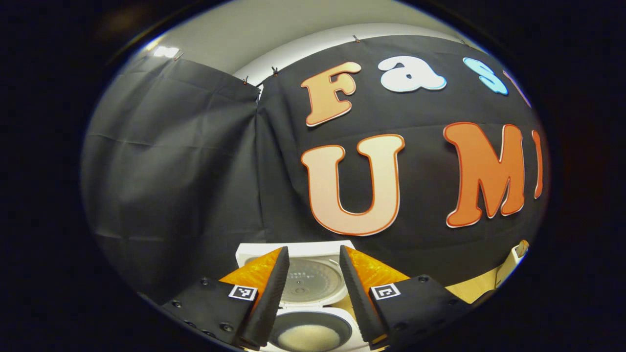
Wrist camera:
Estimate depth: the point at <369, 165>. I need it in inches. about 16.1 inches
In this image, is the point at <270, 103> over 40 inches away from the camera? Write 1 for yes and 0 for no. 0
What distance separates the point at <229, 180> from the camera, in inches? about 23.7 inches
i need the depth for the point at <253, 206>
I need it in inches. about 25.3 inches
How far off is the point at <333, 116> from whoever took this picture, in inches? about 19.8 inches
